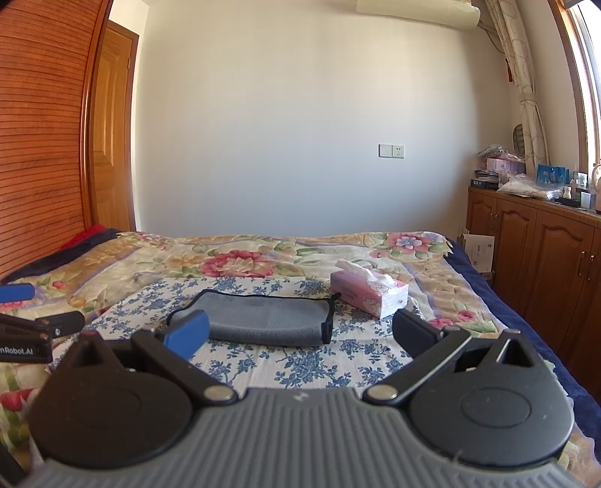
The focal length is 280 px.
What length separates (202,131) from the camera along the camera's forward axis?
1803mm

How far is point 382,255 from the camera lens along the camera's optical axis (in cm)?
97.0

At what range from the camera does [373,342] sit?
0.44 meters

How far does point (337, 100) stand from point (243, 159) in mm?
758

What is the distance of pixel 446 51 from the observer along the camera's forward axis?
57.43 inches

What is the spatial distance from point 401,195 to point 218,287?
1.48 m

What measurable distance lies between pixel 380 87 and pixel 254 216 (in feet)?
4.15

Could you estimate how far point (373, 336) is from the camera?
1.545 ft

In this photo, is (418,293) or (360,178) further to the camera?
(360,178)

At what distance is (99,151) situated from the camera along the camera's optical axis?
1487 mm

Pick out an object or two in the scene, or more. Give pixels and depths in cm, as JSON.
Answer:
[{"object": "towel", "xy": [259, 319], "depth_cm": 51.4}]

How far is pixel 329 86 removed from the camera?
64.94 inches

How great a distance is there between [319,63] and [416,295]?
5.537 feet

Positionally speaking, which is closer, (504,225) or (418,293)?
(418,293)

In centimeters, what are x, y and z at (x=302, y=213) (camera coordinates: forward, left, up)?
(189.5, -0.4, 22.2)

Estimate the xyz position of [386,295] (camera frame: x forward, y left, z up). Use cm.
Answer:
(51.8, -16.3, -9.6)

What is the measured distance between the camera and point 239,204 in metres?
1.92

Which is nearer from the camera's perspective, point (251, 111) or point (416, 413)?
point (416, 413)
